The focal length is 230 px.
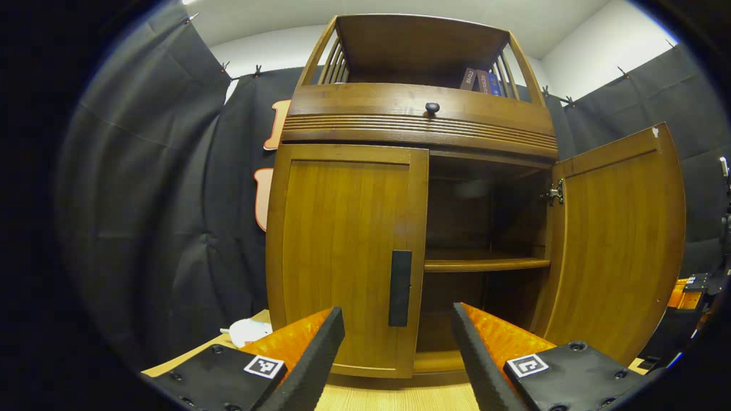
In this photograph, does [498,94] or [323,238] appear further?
[498,94]

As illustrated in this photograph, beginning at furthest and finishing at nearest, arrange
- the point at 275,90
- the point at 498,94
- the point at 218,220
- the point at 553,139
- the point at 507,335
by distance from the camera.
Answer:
the point at 275,90
the point at 218,220
the point at 498,94
the point at 553,139
the point at 507,335

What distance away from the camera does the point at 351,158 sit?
1.243 feet

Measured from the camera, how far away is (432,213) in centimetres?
68.6

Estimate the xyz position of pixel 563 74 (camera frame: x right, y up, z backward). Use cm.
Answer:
(167.0, 134.4, -110.2)

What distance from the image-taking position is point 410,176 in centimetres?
37.1

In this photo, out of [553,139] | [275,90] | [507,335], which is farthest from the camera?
[275,90]

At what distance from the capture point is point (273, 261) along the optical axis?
1.223ft

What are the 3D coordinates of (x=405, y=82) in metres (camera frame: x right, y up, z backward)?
(0.143, 0.559, -0.785)

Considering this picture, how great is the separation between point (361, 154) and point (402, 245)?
0.184 meters

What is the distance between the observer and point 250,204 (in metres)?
0.928

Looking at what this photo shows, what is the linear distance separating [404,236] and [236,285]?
0.922 metres

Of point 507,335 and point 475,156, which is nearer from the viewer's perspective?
point 507,335

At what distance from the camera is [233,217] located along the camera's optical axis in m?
0.942

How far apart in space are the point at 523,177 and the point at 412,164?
12.70 inches

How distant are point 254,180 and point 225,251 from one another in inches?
15.10

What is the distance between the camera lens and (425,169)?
1.213 feet

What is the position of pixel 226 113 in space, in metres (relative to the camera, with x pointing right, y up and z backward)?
(-0.751, 0.535, -0.952)

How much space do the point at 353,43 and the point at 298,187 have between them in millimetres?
671

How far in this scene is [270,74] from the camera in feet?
3.359

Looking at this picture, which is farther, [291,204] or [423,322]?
[423,322]

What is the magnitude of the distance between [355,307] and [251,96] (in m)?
1.223

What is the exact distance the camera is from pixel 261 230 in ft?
2.985
